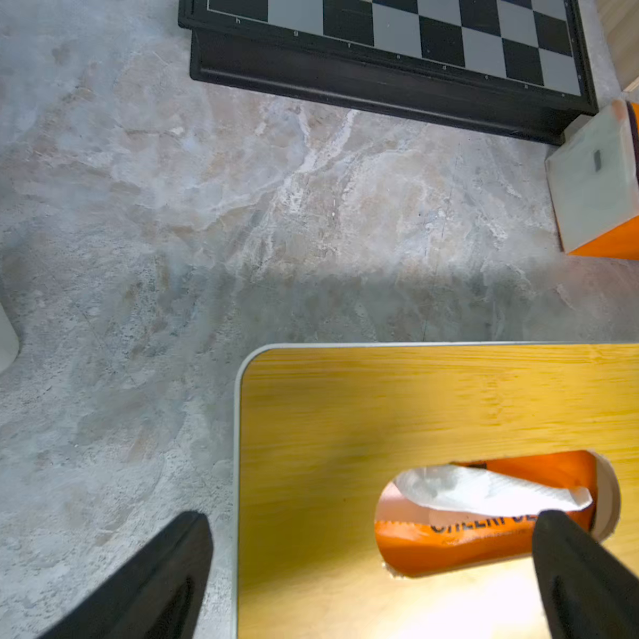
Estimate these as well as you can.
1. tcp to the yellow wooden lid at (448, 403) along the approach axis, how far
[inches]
2.6 in.
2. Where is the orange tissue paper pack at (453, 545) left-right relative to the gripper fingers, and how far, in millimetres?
Right 34 mm.
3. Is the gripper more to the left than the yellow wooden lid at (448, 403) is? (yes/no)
Yes.
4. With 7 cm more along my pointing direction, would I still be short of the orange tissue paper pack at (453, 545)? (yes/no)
No.
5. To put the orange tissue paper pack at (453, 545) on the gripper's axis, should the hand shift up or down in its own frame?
Down.
